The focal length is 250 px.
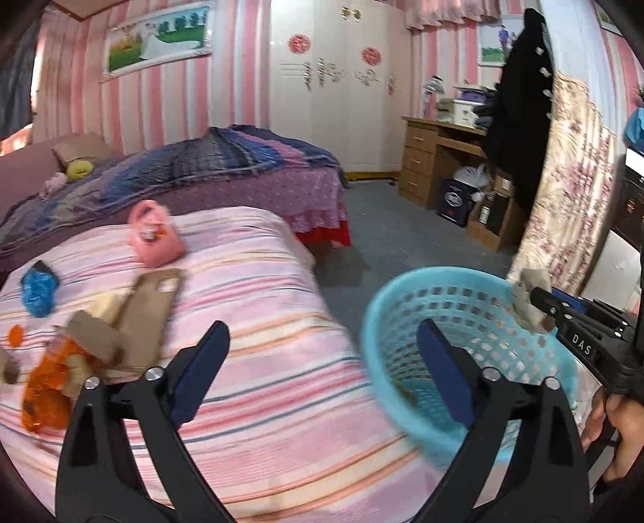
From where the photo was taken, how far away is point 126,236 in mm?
344

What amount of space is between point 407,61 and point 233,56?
6.262 ft

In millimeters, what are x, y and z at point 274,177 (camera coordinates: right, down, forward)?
(-171, -283, 853)

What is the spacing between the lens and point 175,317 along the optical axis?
0.220 metres

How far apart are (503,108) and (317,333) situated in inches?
58.44

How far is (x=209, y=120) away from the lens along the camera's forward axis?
220.8 centimetres

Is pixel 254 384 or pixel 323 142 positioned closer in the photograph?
pixel 254 384

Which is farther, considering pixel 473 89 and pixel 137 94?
pixel 137 94

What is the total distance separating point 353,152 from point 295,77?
972 millimetres

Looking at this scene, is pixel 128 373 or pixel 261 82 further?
pixel 261 82

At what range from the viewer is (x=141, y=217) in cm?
28.1

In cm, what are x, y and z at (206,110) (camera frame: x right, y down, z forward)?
(-124.0, -157.0, 213.4)

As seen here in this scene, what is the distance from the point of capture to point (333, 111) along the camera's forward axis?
2.096m

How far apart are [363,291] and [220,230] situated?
2.516 feet

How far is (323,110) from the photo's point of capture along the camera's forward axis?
2.061m

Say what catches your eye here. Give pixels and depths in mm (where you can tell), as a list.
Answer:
- basket (475,322): 302 mm
- pink mug (154,239): 269 mm
- crumpled blue packet (38,290)
- pink-striped bed (257,322): 222 mm
- orange wrapper (44,386)
- tan phone case (153,309): 226 mm

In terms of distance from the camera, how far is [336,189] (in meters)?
0.937

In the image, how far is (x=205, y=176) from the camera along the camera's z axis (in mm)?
776
